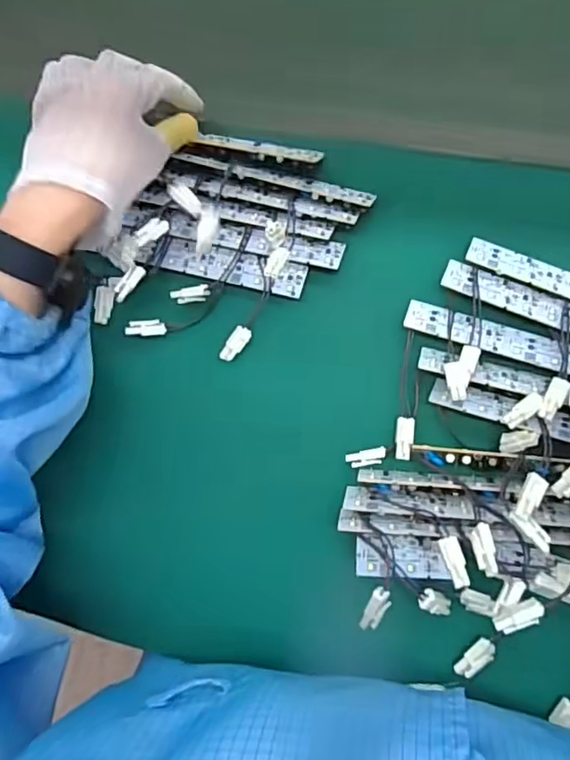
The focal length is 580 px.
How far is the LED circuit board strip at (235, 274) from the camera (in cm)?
40.1
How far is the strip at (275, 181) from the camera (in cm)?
40.2
